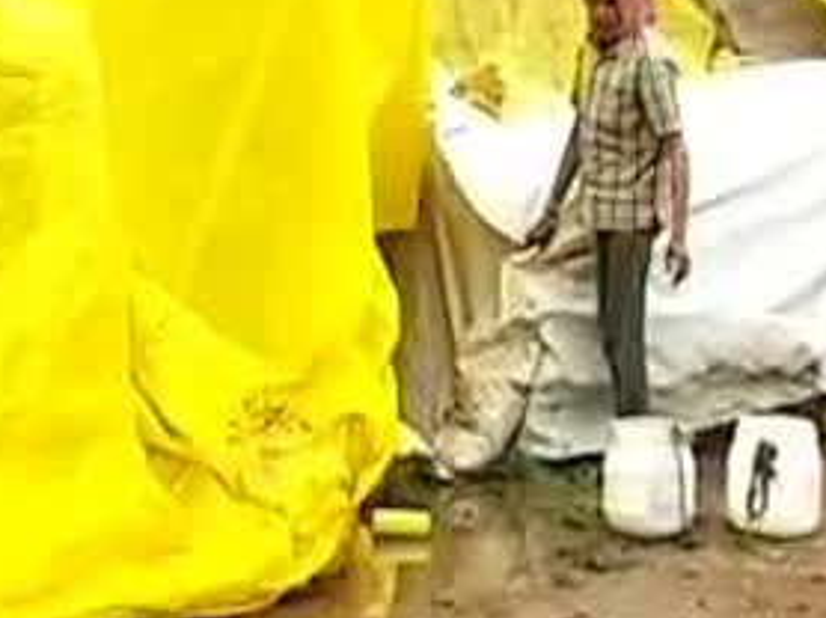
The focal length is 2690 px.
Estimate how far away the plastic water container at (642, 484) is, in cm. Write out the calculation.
Opposite edges: (648, 415), (648, 539)
Real size ≈ 32.1 cm
Size in pixels = 539 − 415 = 124 px
Depth = focal length × real size / size in pixels = 2690 × 32.1 / 124 = 696.4 cm
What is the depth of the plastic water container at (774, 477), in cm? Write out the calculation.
Opposite edges: (774, 413), (774, 538)
Real size ≈ 32.5 cm
Size in pixels = 538 − 413 = 125 px
Depth = focal length × real size / size in pixels = 2690 × 32.5 / 125 = 699.4 cm
